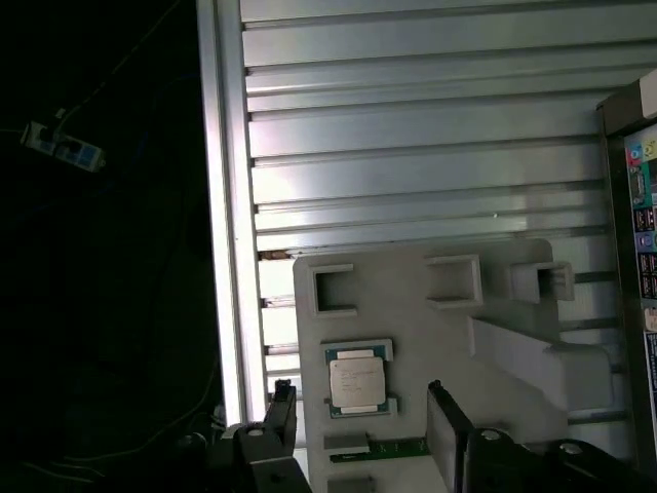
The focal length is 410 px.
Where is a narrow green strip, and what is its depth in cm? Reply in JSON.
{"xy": [395, 449], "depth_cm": 31.6}
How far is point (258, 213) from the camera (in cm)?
34.8
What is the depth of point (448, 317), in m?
0.336
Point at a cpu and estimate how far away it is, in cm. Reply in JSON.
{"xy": [358, 379], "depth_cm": 32.0}
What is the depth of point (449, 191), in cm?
34.6
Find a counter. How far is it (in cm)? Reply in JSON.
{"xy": [410, 124], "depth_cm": 34.6}
